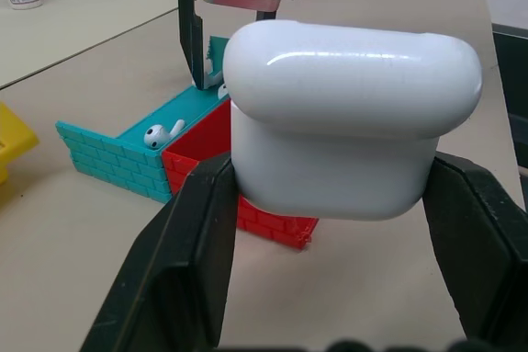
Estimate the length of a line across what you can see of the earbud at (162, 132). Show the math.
Real size ≈ 2.7 cm
Opposite edges: (144, 142), (183, 122)
Size in the image = √((183 − 144)² + (142 − 122)²) = 44 px
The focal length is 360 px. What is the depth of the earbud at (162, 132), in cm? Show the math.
Distance from the camera = focal length × real size ÷ size in the image = 360 × 2.7 ÷ 44 = 22.1 cm
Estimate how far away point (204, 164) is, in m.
0.09
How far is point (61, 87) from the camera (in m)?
0.29
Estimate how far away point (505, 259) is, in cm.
6.0
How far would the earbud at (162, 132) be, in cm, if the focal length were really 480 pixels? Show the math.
Distance from the camera = focal length × real size ÷ size in the image = 480 × 2.7 ÷ 44 = 29.5 cm
